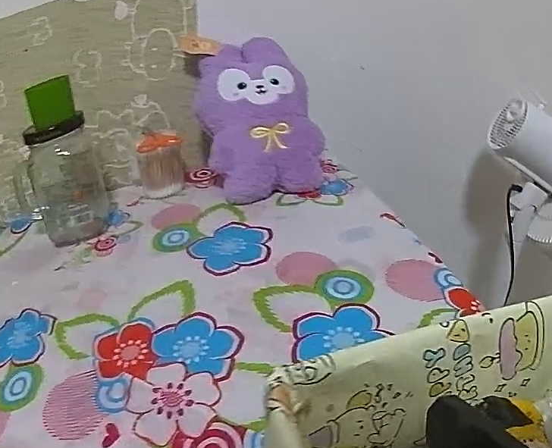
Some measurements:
Question: Depth estimate for the spot at pixel 194,390, please.
Answer: roughly 298 millimetres

Question: Work out how far the spot at pixel 315,395 is from the camera's viewpoint.
Answer: roughly 182 millimetres

Question: delta depth the spot at pixel 117,73 vs the spot at pixel 43,396?
Answer: roughly 269 millimetres

Question: please estimate depth for the spot at pixel 415,224
Answer: roughly 815 millimetres

Question: How far does the camera sit from the spot at pixel 509,60?
Answer: roughly 704 millimetres

Question: Estimate the camera's range to the spot at pixel 535,443.
Answer: roughly 154 millimetres

